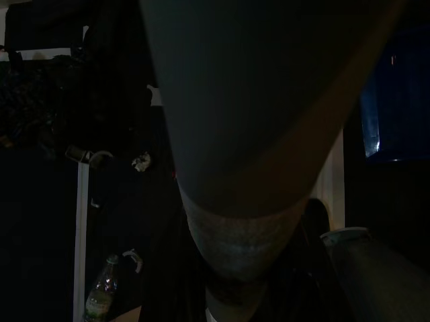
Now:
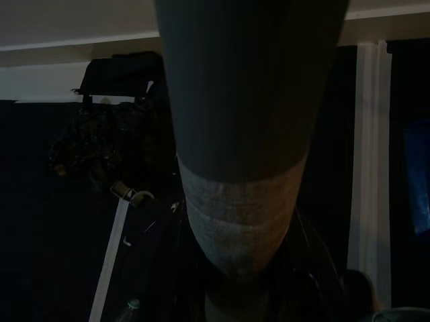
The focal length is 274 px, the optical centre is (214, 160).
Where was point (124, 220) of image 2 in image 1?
[87, 183]
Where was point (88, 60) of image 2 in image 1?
[6, 6]
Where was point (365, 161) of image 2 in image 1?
hidden
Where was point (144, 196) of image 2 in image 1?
[102, 156]
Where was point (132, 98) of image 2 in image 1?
[68, 50]
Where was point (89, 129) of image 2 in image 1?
[25, 92]
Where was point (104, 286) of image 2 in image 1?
[81, 247]
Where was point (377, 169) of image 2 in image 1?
hidden
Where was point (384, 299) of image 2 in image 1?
[340, 219]
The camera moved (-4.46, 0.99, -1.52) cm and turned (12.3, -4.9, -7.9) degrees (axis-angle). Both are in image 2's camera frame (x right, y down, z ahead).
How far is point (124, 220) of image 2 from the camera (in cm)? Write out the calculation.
Match in image 1: (87, 183)
Lens distortion: small
Without the rotation = (87, 183) rotated by (-12.3, 4.9, 7.9) degrees = (105, 226)
Shift in x = 105 - 124 = -19 px
Pixels from centre = 105 - 214 = -109 px
Depth = (focal length * move right - pixels from centre * move ahead) / shift = (274 * (-4.46) - (-109) * (-1.52)) / (-19) = (-1222.04 - 165.68) / (-19) = -1387.72 / (-19) = 73.0 cm
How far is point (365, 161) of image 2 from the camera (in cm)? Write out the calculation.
Match in image 1: hidden, so can't triangulate
Depth ≈ 60.4 cm
